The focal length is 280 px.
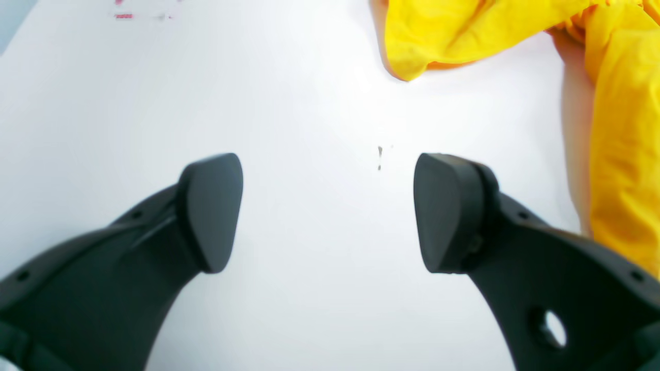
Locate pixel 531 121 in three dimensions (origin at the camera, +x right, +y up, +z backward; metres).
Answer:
(0.171, 0.059, -0.243)

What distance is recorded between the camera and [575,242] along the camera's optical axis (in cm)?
5.6

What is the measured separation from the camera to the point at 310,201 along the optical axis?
21.7cm

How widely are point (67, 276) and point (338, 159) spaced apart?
0.633ft

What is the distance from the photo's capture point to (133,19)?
12.46 inches

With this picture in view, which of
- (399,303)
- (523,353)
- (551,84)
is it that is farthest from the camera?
(551,84)

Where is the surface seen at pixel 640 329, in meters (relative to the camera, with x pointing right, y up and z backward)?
(0.049, -0.023, -0.044)

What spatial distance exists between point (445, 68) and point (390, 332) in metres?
0.24

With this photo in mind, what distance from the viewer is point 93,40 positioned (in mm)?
305

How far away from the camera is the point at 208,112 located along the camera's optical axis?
25.6 centimetres

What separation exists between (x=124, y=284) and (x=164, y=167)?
0.662 feet

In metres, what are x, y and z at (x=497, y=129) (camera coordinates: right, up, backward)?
(0.139, 0.051, -0.241)

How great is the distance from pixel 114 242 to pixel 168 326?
16.0 centimetres

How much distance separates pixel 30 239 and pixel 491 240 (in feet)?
1.00

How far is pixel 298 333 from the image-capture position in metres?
0.18

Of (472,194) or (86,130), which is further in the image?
(86,130)

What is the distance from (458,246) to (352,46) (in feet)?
0.87

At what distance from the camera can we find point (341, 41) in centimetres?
29.0

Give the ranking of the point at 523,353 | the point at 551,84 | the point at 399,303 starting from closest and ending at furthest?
1. the point at 523,353
2. the point at 399,303
3. the point at 551,84

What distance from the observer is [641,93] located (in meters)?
0.20

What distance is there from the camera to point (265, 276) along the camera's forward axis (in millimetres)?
194
